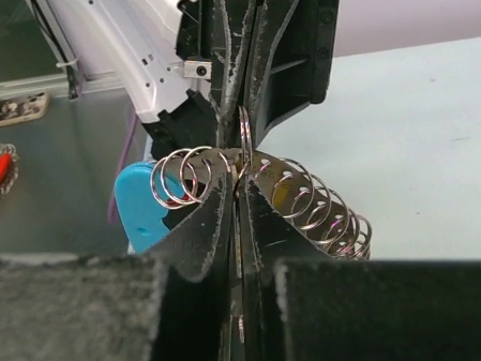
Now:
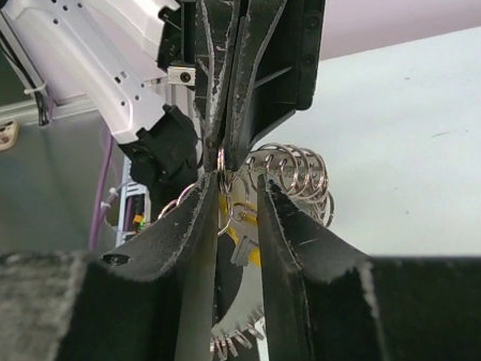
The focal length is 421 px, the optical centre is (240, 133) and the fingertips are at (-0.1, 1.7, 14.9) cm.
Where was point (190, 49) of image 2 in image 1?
[206, 43]
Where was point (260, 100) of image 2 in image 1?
[274, 90]
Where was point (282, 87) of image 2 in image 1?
[295, 80]
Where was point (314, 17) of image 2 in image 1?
[328, 12]
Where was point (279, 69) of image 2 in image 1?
[293, 60]
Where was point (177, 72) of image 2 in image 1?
[193, 66]
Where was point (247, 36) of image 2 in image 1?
[264, 24]
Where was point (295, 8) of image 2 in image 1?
[310, 1]
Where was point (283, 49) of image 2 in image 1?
[297, 42]
